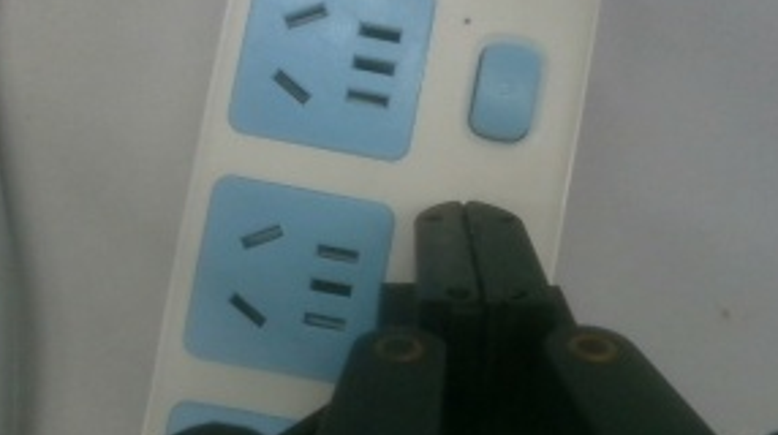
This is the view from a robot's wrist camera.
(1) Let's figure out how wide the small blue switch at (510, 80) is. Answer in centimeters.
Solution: 1.1 centimeters wide.
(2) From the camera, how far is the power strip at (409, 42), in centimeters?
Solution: I'd say 11.1 centimeters.
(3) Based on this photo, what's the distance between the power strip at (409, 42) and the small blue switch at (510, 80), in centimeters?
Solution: That's roughly 2.0 centimeters.
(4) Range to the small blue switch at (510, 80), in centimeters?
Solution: It's roughly 11.0 centimeters from the lens.
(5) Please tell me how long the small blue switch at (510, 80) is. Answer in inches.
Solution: 0.7 inches, roughly.
